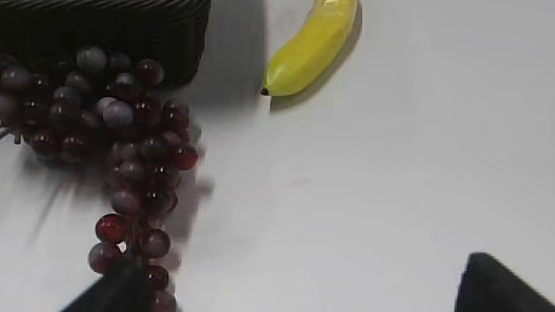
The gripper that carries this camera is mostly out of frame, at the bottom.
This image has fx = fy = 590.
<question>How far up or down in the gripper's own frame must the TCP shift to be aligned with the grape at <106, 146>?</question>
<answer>down: 0.060 m</answer>
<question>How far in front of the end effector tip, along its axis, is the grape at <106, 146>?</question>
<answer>approx. 0.251 m</answer>
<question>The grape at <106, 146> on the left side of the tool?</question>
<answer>yes</answer>
